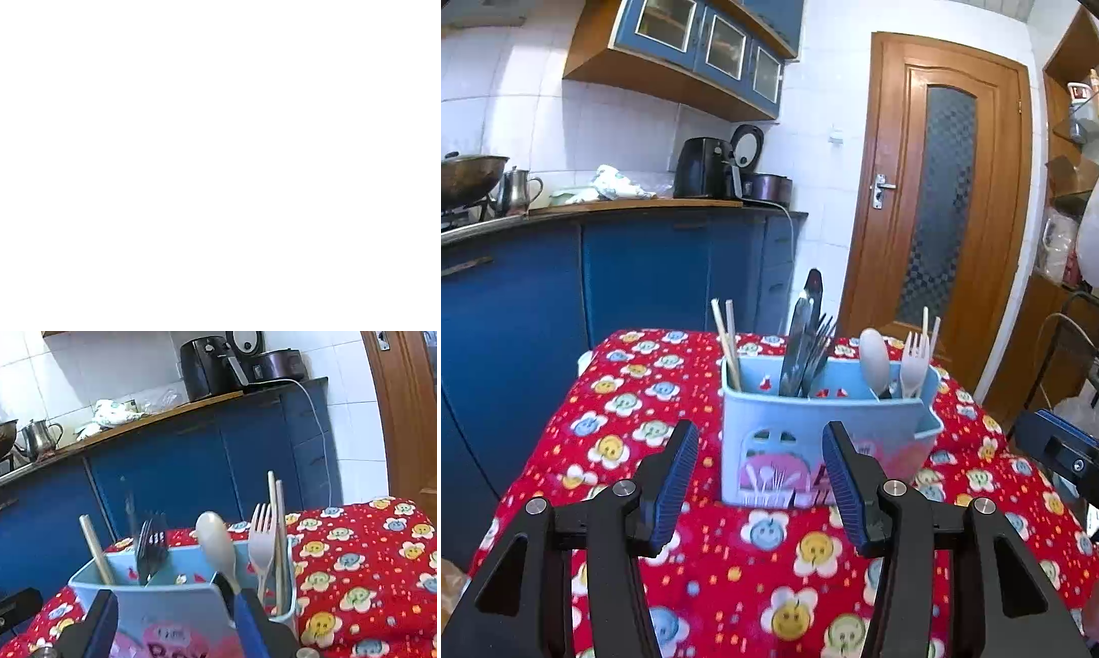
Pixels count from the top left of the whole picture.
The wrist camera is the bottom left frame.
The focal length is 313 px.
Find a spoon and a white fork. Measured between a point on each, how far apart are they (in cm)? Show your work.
Spoon: pixel (214, 544), depth ≈ 25.6 cm
White fork: pixel (260, 541), depth ≈ 24.0 cm
Offset across the image ≈ 3.5 cm
Depth offset = 25.6 - 24.0 = 1.6 cm
Distance = √(offset across the image² + depth offset²) = √(3.5² + 1.6²) = 3.8 cm
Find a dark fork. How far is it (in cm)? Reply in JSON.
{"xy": [151, 549], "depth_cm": 27.4}
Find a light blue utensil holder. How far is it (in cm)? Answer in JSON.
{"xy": [169, 617], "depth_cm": 22.8}
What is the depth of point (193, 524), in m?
1.02
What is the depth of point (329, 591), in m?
0.30
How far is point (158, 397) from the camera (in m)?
1.44
